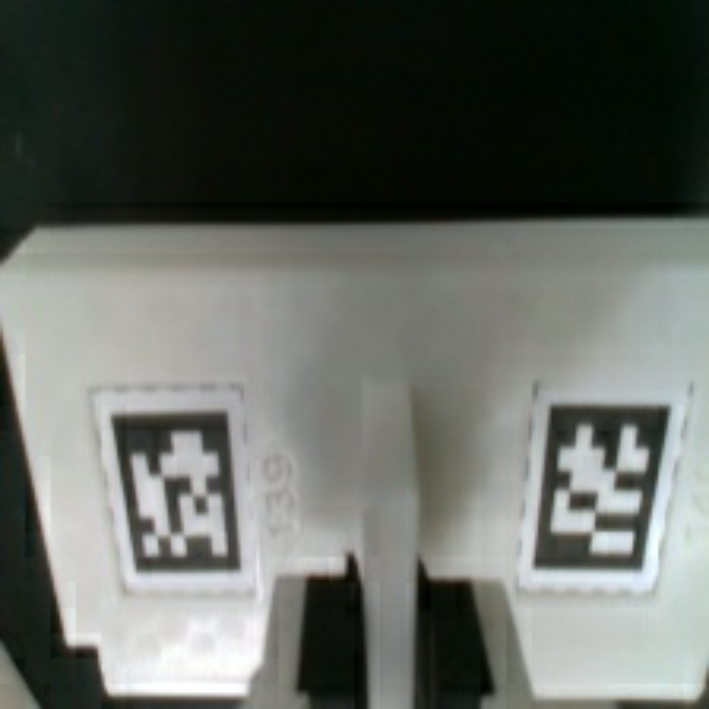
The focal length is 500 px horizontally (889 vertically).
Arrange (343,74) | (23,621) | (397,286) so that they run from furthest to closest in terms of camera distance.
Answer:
1. (23,621)
2. (343,74)
3. (397,286)

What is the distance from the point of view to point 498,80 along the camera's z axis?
9.8 centimetres

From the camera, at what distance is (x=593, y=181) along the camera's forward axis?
0.332 feet

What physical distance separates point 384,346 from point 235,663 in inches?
1.82

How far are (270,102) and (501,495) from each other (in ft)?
0.202

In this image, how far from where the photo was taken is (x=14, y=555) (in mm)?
137

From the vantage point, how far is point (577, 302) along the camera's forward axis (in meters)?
0.075

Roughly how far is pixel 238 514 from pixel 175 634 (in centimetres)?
2.0

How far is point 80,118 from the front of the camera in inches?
4.09

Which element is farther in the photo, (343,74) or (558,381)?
(343,74)

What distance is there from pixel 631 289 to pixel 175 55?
0.085 m

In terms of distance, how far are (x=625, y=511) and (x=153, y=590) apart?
0.082 metres

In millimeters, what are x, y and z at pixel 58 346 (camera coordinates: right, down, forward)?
(-48, 0, 80)

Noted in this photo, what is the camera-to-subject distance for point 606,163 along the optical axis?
100mm

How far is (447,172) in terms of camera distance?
103mm

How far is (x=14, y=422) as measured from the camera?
0.413ft

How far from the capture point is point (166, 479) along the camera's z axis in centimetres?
8.5

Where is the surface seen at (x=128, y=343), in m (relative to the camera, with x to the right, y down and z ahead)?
(-0.037, 0.000, 0.080)

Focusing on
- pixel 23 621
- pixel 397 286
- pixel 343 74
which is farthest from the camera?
pixel 23 621

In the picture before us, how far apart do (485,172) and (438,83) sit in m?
0.014

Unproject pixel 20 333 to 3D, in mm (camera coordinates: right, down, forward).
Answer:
(-54, -1, 80)

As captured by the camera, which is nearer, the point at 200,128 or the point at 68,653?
the point at 200,128
